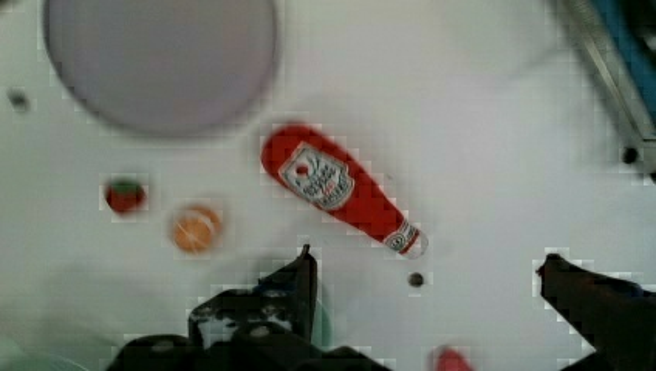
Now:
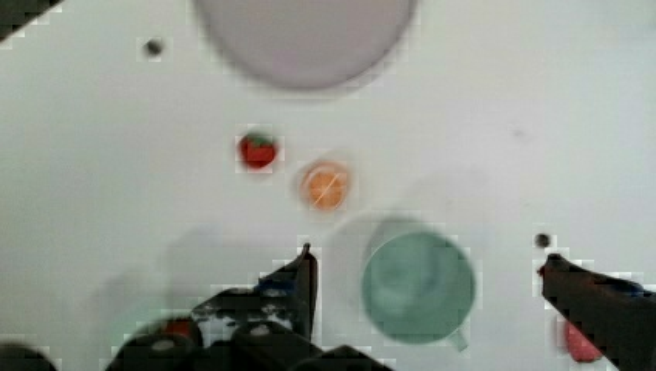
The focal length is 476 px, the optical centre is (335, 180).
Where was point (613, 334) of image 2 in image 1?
on the gripper
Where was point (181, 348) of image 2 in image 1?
on the gripper
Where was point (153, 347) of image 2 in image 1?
on the gripper
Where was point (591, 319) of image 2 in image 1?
on the gripper
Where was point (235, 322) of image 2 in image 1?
on the gripper
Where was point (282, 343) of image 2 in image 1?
on the gripper
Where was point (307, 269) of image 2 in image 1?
on the gripper
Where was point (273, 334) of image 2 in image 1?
on the gripper
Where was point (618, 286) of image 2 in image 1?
on the gripper
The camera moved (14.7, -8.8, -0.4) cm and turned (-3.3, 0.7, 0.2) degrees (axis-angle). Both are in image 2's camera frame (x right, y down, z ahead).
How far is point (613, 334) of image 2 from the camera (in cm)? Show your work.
In image 1: it moves with the camera, so can't triangulate
Estimated depth ≈ 13.2 cm
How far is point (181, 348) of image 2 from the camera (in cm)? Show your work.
In image 1: it moves with the camera, so can't triangulate
Estimated depth ≈ 9.3 cm
